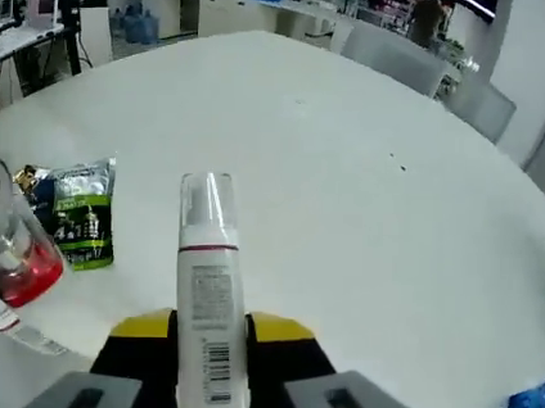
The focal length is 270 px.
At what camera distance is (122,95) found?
0.422 meters

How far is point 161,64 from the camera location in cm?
54.9

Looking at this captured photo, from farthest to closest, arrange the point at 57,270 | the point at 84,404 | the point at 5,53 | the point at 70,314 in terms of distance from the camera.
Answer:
the point at 5,53 → the point at 70,314 → the point at 57,270 → the point at 84,404

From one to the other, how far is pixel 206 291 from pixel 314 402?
2.38 inches

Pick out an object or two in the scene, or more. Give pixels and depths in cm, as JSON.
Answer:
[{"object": "white table", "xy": [347, 194], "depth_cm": 34.3}, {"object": "white spray bottle", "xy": [210, 311], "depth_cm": 9.7}]

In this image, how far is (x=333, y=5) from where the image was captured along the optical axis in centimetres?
372.1

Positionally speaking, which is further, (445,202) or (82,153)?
(445,202)

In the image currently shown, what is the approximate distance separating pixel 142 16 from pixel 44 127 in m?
3.500

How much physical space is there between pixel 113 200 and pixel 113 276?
95 mm

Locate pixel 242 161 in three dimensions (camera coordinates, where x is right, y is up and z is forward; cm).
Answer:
(-3.8, 5.6, 34.6)

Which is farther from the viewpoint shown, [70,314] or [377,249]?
[377,249]

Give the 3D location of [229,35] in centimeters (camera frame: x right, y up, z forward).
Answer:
(-12.9, 61.1, 83.6)

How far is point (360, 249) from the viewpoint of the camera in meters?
0.286

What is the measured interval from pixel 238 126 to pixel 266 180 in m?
0.125

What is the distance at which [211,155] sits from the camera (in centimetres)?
34.2

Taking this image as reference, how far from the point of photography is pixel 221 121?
404 mm

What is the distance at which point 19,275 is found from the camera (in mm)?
69

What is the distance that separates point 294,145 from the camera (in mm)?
393
